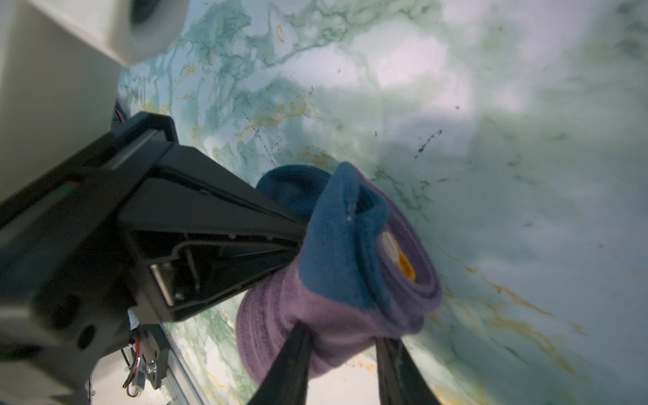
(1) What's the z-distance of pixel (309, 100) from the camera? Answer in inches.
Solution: Around 5.3 in.
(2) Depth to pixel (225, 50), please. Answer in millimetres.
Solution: Around 180 mm.
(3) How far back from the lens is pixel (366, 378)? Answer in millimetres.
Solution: Around 123 mm.
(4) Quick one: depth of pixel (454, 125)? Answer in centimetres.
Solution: Around 9.2 cm.
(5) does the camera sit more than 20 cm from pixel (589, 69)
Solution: No.
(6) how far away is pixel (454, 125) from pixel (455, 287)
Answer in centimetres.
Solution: Around 6.3 cm.
